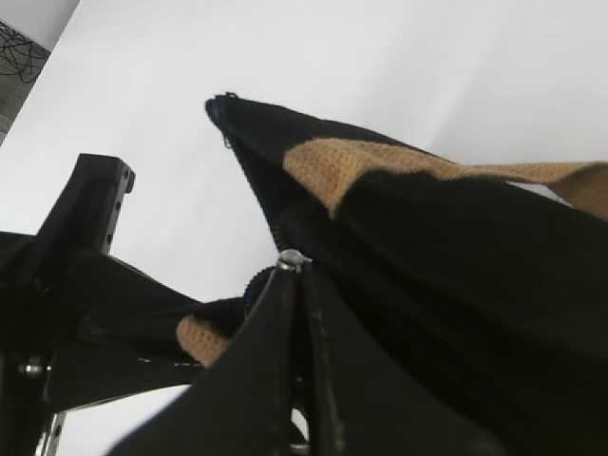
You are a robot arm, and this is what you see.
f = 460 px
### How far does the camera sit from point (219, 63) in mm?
roughly 593 millimetres

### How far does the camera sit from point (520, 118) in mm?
roughly 362 millimetres

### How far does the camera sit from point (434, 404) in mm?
roughly 66 millimetres

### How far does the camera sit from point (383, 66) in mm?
roughly 451 millimetres

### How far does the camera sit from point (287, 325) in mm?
roughly 90 millimetres

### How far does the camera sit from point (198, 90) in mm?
roughly 598 millimetres

